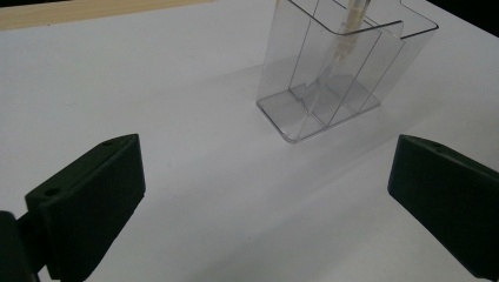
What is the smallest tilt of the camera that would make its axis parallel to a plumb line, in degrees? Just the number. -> 38
